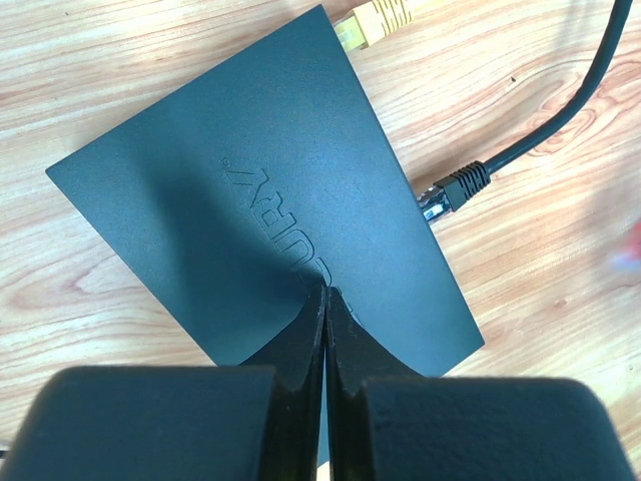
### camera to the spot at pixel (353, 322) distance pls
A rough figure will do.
11 cm

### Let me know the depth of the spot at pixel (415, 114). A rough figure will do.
17 cm

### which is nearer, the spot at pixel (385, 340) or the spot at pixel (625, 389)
the spot at pixel (385, 340)

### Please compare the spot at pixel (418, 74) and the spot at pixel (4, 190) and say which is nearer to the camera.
the spot at pixel (4, 190)

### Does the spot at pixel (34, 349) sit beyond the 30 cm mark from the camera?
no

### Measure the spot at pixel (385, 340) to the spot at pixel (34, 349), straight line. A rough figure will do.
14 cm

